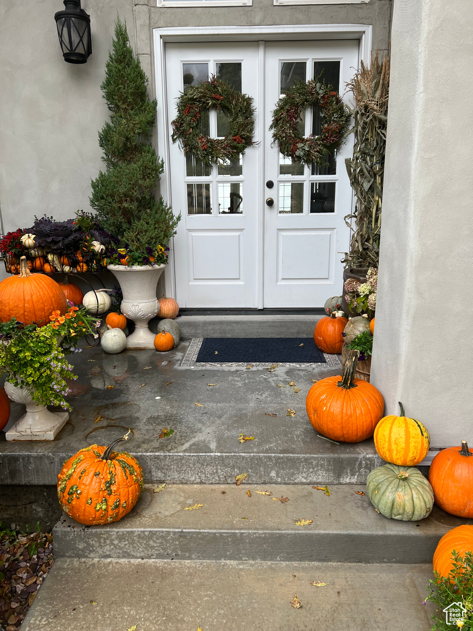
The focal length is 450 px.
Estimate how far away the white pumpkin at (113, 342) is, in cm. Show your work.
Edges: (100, 341), (126, 341)
Physical span ≈ 21.0 cm
Apparent span = 126 − 100 = 26 px
Depth = focal length × physical span / apparent span = 450 × 21.0 / 26 = 363.5 cm
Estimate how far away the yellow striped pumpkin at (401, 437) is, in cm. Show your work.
Edges: (380, 418), (421, 460)
Physical span ≈ 26.4 cm
Apparent span = √((421 − 380)² + (460 − 418)²) = 59 px
Depth = focal length × physical span / apparent span = 450 × 26.4 / 59 = 201.4 cm
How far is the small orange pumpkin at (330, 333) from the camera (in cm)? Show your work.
Edges: (331, 314), (331, 353)
Physical span ≈ 31.4 cm
Apparent span = 353 − 314 = 39 px
Depth = focal length × physical span / apparent span = 450 × 31.4 / 39 = 362.3 cm
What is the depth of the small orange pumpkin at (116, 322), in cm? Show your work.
Edges: (105, 321), (126, 321)
Physical span ≈ 18.5 cm
Apparent span = 126 − 105 = 21 px
Depth = focal length × physical span / apparent span = 450 × 18.5 / 21 = 396.4 cm
